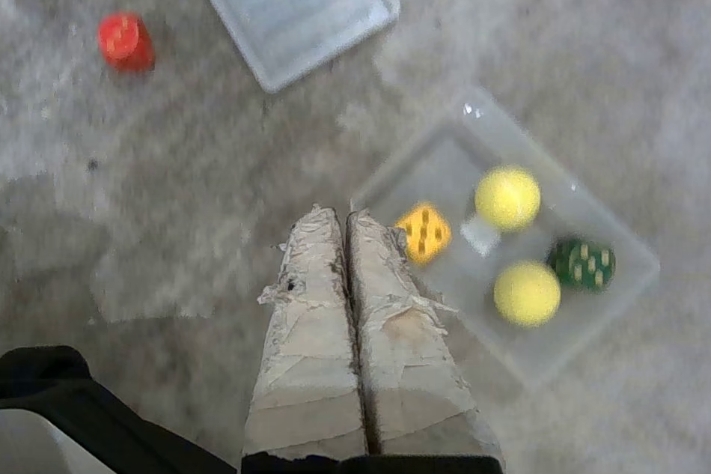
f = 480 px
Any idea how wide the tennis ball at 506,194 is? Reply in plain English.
2.7 in
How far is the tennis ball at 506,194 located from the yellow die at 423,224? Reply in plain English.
Roughly 3.5 in.
